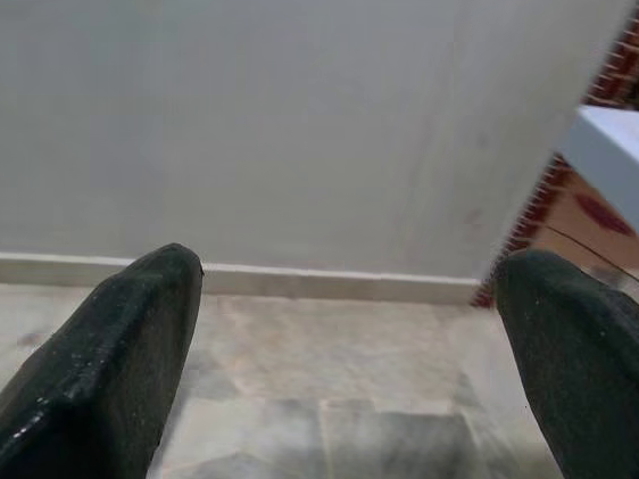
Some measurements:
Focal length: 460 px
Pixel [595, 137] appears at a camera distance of 379 mm.
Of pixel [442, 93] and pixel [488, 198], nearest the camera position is pixel [442, 93].
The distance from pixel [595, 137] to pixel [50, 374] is 424 mm.
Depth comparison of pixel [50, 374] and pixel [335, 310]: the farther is pixel [335, 310].
